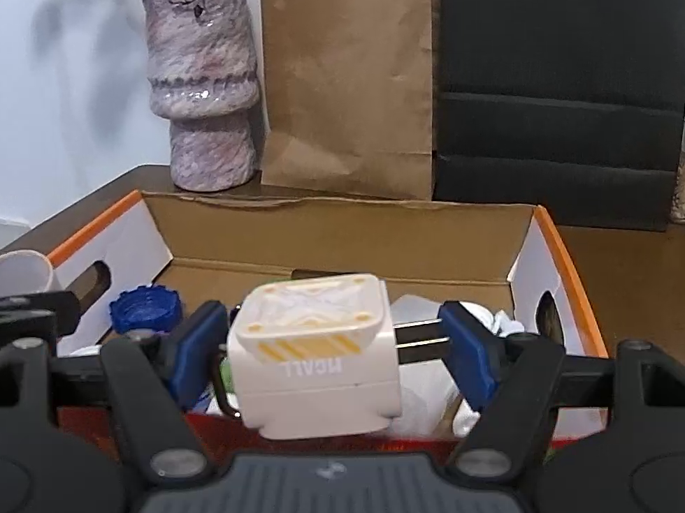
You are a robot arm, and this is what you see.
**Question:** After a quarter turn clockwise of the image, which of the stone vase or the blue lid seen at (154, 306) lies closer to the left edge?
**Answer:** the blue lid

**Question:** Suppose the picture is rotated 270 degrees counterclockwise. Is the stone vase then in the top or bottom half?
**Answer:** top

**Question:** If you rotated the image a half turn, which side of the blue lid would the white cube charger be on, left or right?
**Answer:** left

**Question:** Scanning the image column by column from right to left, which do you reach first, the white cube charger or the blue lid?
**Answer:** the white cube charger

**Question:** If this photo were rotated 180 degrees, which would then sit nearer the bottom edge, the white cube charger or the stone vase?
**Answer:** the stone vase

